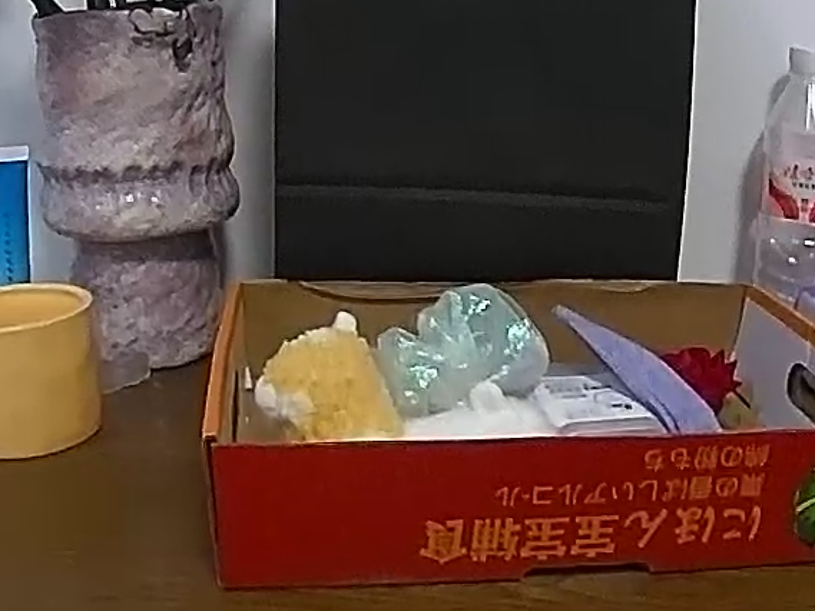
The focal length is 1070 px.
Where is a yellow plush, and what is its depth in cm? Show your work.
Location: (327, 384)
Opposite edges: (275, 424), (380, 369)
Span in pixels = sqrt((380 - 275)^2 + (424 - 369)^2) = 119 px
True span: about 5.2 cm
Distance from the camera = focal length * true span / span in pixels = 1070 * 5.2 / 119 = 46.8 cm
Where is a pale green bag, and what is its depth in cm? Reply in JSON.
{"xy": [457, 339], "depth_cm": 49.8}
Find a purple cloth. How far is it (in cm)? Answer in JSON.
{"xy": [633, 364], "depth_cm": 53.9}
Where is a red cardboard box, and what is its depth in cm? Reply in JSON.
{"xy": [557, 535], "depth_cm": 44.6}
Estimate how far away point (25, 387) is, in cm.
56.7
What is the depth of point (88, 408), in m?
0.602
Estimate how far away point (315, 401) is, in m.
0.457
